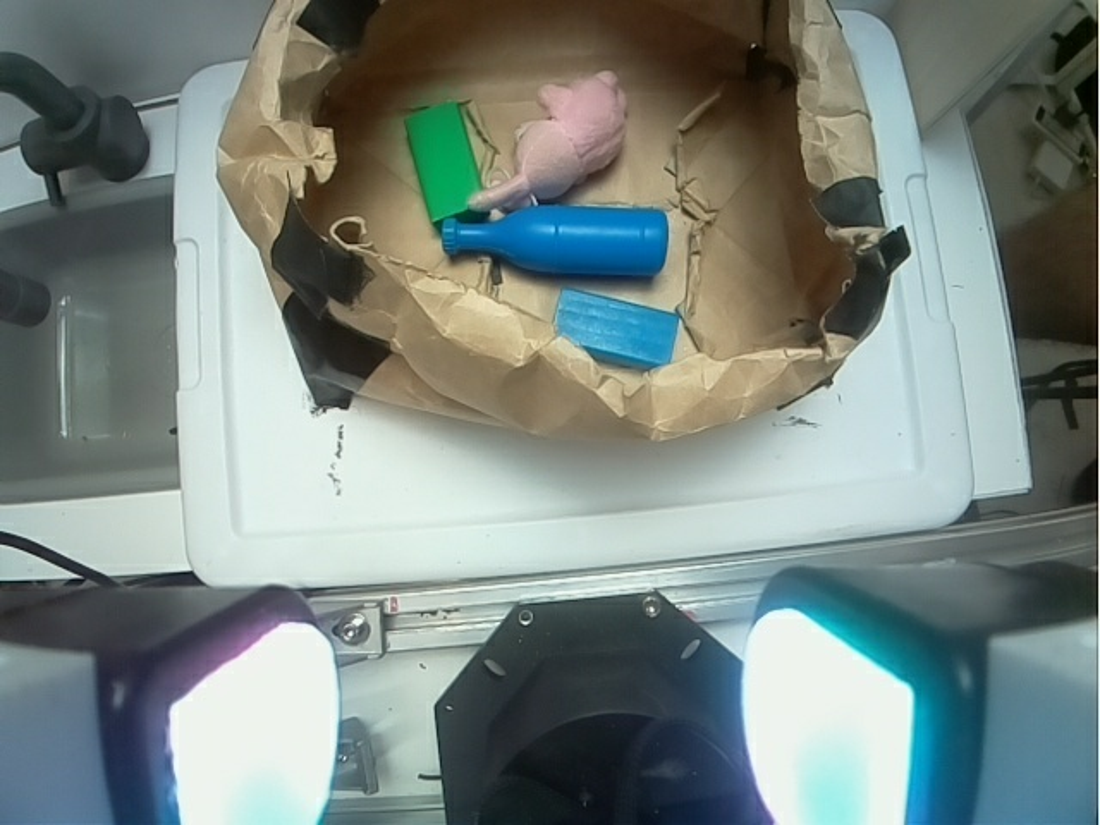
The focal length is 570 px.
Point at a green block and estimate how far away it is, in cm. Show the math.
Pixel: (444, 158)
Edge pixels: (416, 171), (474, 155)
Size in the image = √((474 − 416)² + (171 − 155)²) = 60 px
Real size ≈ 3.2 cm
Depth = focal length × real size ÷ size in the image = 570 × 3.2 ÷ 60 = 30.4 cm
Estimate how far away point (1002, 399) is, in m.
0.285
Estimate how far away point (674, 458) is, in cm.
29.2
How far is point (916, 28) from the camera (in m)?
0.272
